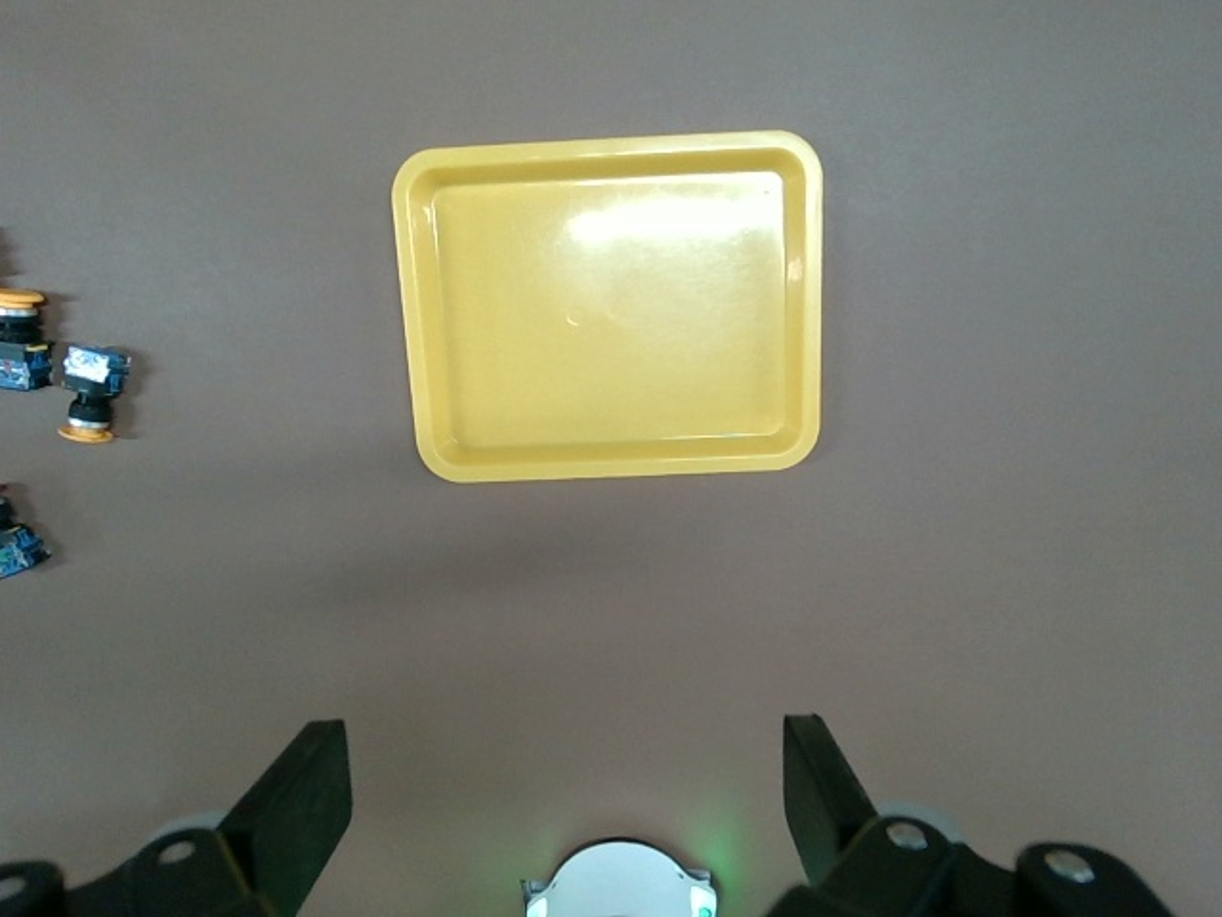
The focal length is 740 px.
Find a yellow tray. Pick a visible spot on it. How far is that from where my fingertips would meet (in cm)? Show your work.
Where the fingertips would meet: pixel (567, 730), depth ≈ 16.4 cm
Yellow tray: pixel (613, 295), depth ≈ 60.9 cm
Forward = object depth - fingertip depth = 60.9 - 16.4 = 44.5 cm
Right of the fingertips ≈ 0.9 cm
Down from the fingertips ≈ -19.7 cm
Total distance = √(forward² + right² + down²) = √(44.5² + 0.9² + (-19.7)²) = 48.7 cm
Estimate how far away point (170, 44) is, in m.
0.577
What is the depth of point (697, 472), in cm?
63.8
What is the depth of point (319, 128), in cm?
58.7
